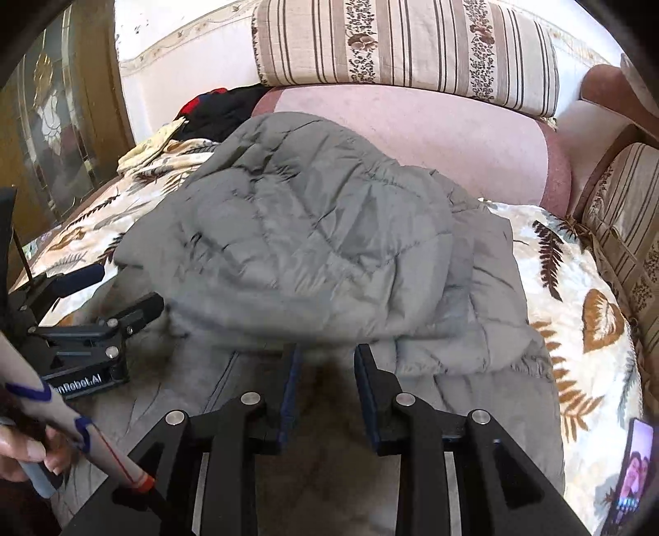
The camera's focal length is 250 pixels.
**Question:** Could you check which is nearer to the camera, the spot at pixel column 439, row 334 or the spot at pixel column 428, row 159?
**Answer:** Closer: the spot at pixel column 439, row 334

**Question:** At what distance from the camera does the spot at pixel column 245, row 75 appear?
**Answer:** Close to 62.6 centimeters.

**Question:** If I'm looking through this camera, how far away is the spot at pixel column 321, row 358?
**Answer:** Its depth is about 17.3 centimeters.

**Question:** Find the real distance, not the image one, between the spot at pixel column 470, row 346 and the spot at pixel column 518, row 281.
**Answer:** 9.7 centimeters or so.

**Question:** What's the z-distance of the spot at pixel column 518, row 281 from the camera?
**Answer:** The depth is 19.0 centimeters.

**Question:** Determine whether the spot at pixel column 514, row 379 is located at a distance greater than 30 centimeters from the camera. Reply YES or NO.
**Answer:** NO

